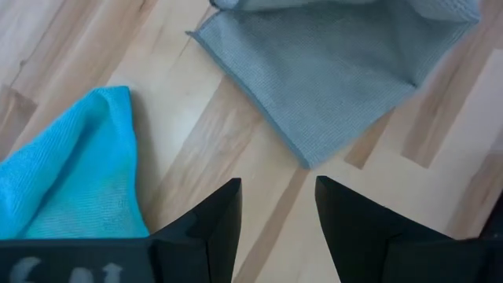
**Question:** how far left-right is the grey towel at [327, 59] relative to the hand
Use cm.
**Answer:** right 4.9 centimeters

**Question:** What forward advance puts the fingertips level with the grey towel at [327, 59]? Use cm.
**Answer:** 12.0 centimeters

